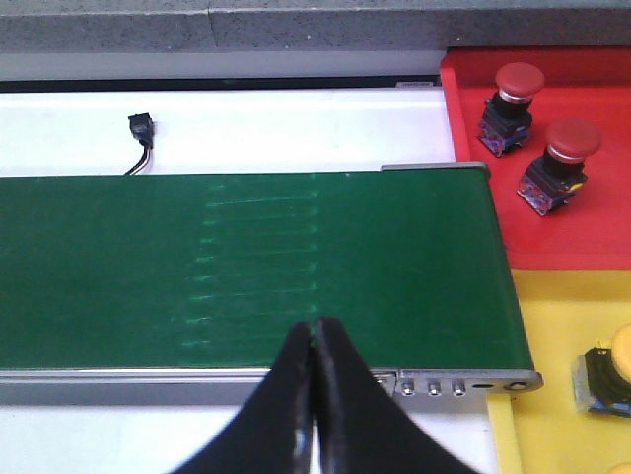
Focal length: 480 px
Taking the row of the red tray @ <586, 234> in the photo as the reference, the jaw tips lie below it.
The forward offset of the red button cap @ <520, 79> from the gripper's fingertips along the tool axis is 0.311 m.
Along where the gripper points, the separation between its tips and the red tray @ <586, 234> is 0.270 m.
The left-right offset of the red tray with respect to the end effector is 0.215 m to the right.
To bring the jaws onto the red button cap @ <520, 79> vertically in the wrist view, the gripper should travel 0.043 m up.
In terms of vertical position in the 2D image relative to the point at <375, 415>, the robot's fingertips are further up.
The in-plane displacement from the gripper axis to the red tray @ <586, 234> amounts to 0.215 m to the right and 0.074 m down.
